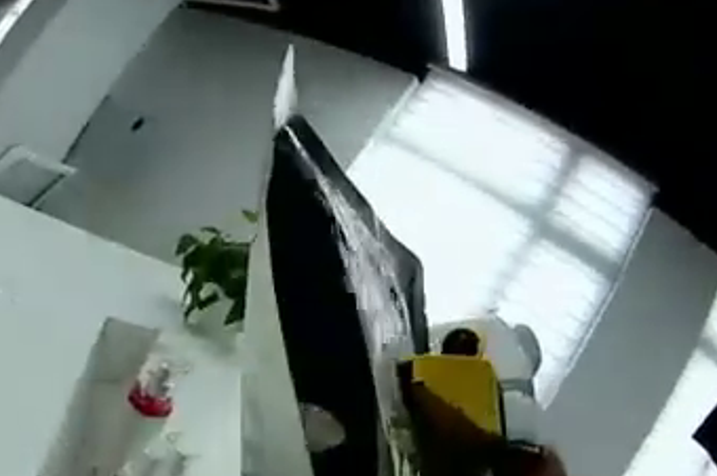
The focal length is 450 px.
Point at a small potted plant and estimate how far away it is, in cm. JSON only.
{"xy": [211, 258], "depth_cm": 110.0}
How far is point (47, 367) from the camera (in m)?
0.48
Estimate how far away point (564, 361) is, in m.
2.31
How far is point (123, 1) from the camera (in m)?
2.17
